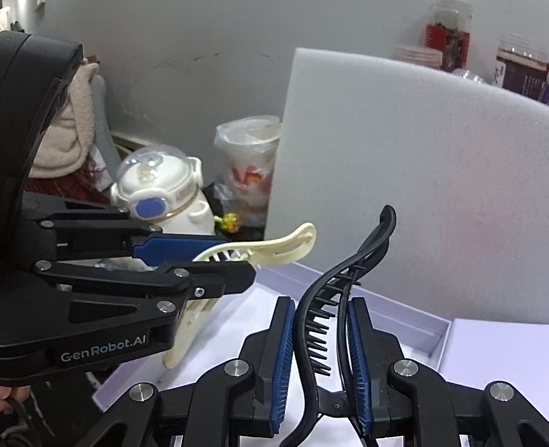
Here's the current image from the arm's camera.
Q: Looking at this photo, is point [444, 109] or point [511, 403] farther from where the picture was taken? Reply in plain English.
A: The farther one is point [444, 109].
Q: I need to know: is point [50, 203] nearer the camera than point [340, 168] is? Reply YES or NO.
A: YES
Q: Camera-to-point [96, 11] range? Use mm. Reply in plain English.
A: I'd say 820 millimeters.
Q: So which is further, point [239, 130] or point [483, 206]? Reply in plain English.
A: Point [239, 130] is the more distant one.
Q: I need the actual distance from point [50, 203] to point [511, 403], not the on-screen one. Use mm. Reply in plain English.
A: approx 214 millimeters
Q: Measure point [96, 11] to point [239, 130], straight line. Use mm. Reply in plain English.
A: approx 993 millimeters
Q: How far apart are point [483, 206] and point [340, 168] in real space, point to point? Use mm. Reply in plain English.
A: Roughly 138 millimeters in a straight line.
